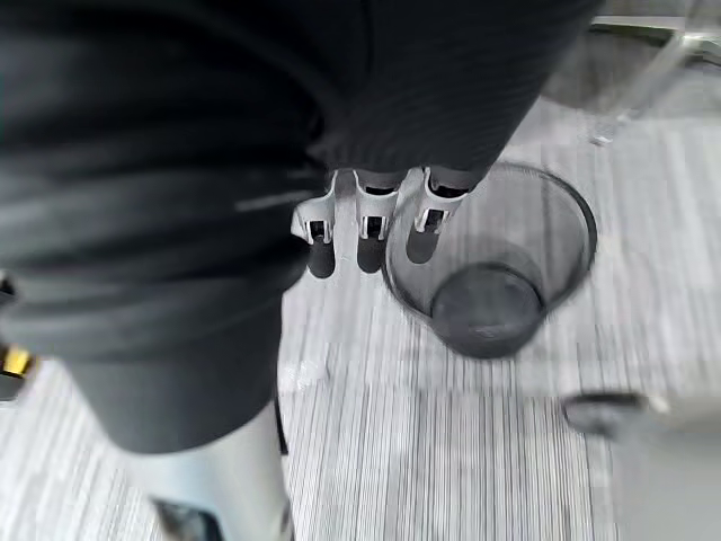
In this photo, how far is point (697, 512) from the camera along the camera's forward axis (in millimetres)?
265

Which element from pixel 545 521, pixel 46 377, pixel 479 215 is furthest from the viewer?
pixel 46 377

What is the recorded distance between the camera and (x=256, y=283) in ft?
0.187

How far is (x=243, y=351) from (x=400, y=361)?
1.889 feet

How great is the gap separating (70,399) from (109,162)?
1197mm

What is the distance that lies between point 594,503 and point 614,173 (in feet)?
1.704

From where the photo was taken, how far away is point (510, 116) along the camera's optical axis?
0.240 ft

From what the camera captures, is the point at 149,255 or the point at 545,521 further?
the point at 545,521

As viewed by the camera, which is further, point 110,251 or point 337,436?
point 337,436

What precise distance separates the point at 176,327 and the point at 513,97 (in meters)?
0.074

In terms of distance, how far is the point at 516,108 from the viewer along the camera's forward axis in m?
0.071

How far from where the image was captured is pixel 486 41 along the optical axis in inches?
2.04

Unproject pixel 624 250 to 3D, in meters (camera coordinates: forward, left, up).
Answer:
(0.540, -0.436, 0.054)

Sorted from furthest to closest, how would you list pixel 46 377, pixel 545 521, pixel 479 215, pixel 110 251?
pixel 46 377
pixel 479 215
pixel 545 521
pixel 110 251

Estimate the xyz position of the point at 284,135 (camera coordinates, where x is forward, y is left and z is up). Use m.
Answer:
(0.051, 0.010, 0.022)

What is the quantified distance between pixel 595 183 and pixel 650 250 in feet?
0.468

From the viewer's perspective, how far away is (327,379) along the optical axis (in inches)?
25.75

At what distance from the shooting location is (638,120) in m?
0.588

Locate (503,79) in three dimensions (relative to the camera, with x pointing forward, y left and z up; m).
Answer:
(0.061, -0.027, 0.037)

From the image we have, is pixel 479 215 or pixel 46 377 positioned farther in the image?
pixel 46 377

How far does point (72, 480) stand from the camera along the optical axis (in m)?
0.814

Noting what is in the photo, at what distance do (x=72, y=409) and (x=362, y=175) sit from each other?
1.145 metres

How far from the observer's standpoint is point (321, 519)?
1.895 feet
